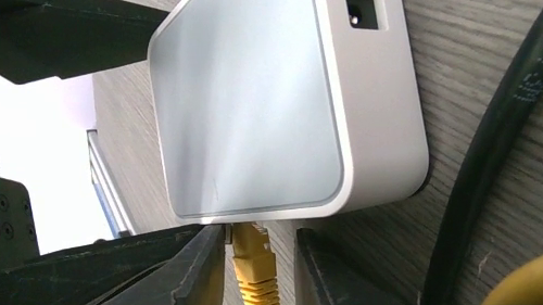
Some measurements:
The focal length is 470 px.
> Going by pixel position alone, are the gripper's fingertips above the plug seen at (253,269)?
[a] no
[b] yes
[b]
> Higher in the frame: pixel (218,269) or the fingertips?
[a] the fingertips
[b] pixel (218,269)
[a]
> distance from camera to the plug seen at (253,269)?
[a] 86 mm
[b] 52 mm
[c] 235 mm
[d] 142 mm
[d]
